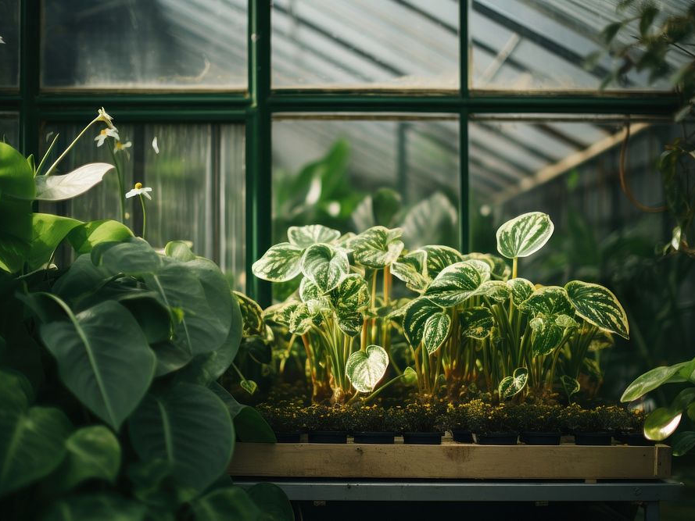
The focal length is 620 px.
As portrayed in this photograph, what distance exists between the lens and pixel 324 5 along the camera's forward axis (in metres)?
2.86

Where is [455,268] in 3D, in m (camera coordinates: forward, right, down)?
(2.15, 0.37, 0.03)

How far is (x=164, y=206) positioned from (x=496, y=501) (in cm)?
190

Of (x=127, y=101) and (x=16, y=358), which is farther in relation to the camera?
(x=127, y=101)

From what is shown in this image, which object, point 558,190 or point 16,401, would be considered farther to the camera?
point 558,190

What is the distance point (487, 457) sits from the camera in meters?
2.10

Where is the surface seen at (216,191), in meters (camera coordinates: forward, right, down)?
(2.89, -0.60, -0.32)

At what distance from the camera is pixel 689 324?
9.26 ft

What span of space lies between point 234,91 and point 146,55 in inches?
17.0

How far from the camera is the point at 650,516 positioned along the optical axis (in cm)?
208

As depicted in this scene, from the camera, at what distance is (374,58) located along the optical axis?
113 inches

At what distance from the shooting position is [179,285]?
1.75 meters

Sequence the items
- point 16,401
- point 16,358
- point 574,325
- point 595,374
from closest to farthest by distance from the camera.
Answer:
point 16,401, point 16,358, point 574,325, point 595,374

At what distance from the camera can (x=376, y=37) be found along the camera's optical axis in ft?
9.44

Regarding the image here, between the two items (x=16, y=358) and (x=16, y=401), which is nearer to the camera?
(x=16, y=401)

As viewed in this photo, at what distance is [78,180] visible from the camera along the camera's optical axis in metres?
1.91

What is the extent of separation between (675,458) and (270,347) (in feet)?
6.28

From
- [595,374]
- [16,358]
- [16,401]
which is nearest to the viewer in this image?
[16,401]

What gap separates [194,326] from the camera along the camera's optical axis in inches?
66.8

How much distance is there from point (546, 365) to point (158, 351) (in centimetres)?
157

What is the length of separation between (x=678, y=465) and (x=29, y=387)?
2.71 meters

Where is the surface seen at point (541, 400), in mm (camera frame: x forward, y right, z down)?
(2308, 724, 522)

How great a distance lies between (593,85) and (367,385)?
5.89 ft
